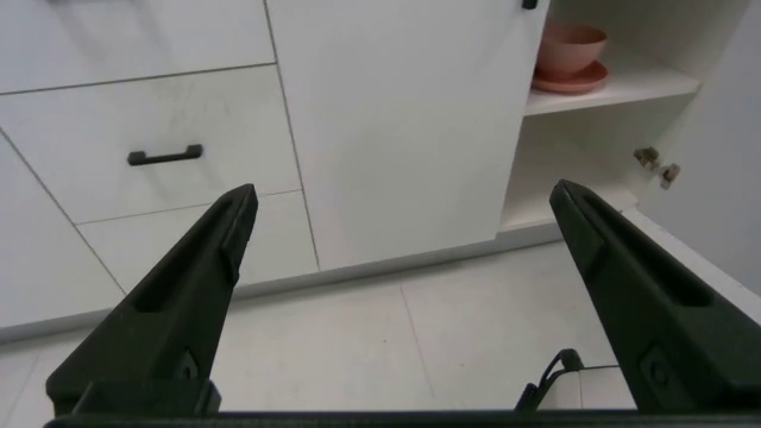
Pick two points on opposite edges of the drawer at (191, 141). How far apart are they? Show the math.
True size: about 37.3 cm
Edges: (27, 161), (288, 130)
Size in the image = sqrt((288 - 27)^2 + (161 - 130)^2) = 263 px
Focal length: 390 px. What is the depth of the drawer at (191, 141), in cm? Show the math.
Distance from the camera = focal length * true size / size in the image = 390 * 37.3 / 263 = 55.3 cm
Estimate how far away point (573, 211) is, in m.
0.115
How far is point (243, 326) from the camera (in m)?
0.820
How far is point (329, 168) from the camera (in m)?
0.639
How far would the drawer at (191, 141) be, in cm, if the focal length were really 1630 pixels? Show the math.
Distance from the camera = focal length * true size / size in the image = 1630 * 37.3 / 263 = 231.2 cm
